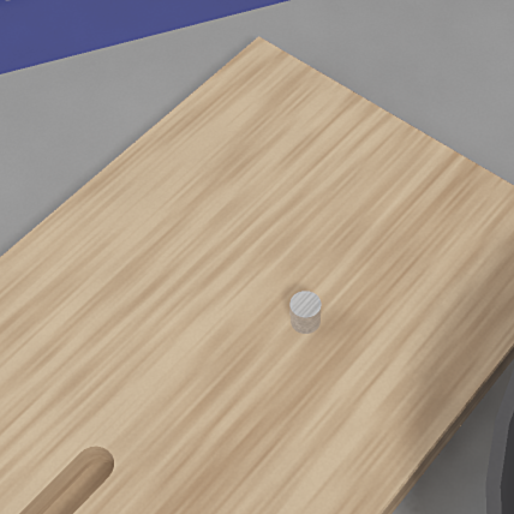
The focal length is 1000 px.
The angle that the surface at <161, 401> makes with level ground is 0°.
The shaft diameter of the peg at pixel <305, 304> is 0.8 centimetres.
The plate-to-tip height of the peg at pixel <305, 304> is 0.9 centimetres.
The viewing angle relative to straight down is 34°.
